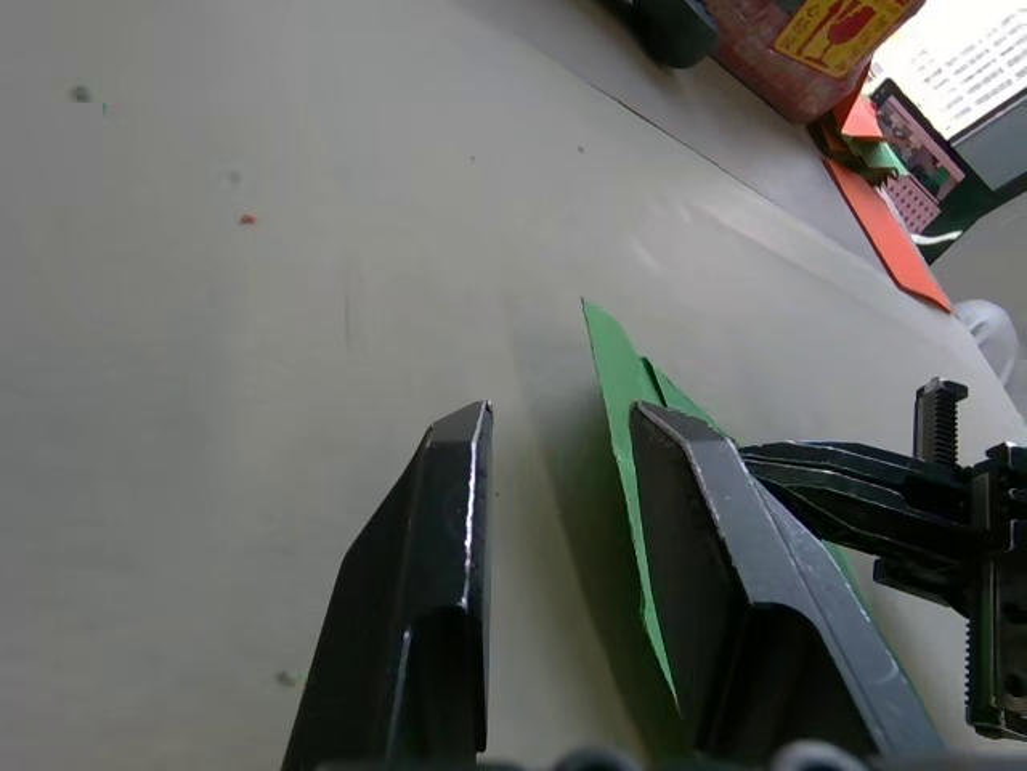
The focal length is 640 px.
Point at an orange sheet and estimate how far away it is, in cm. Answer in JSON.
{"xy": [896, 249], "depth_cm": 61.2}
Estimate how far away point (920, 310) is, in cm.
56.1
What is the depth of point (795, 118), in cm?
58.6
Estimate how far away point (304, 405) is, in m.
0.133
